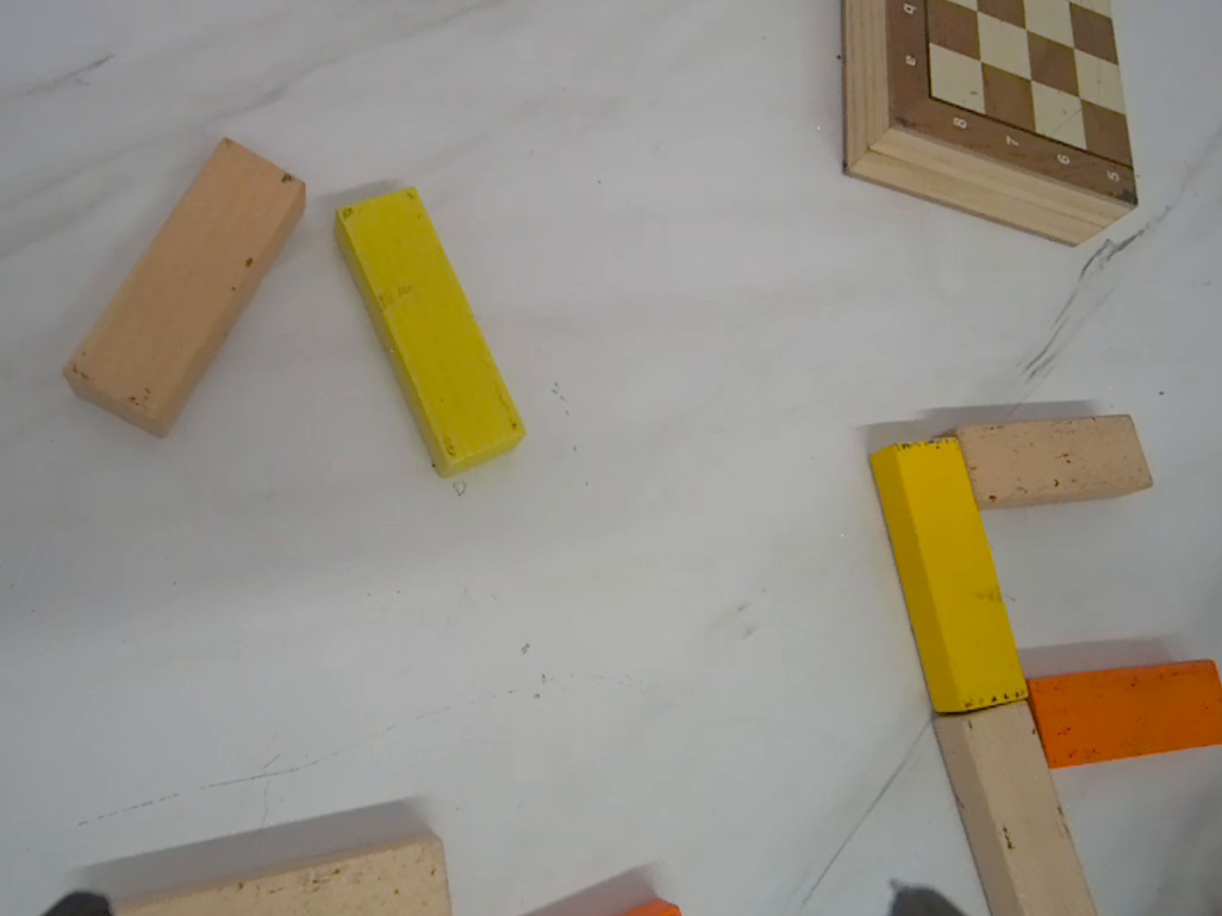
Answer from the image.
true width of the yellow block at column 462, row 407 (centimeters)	3.0
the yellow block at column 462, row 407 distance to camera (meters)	0.251
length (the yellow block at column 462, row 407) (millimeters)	89
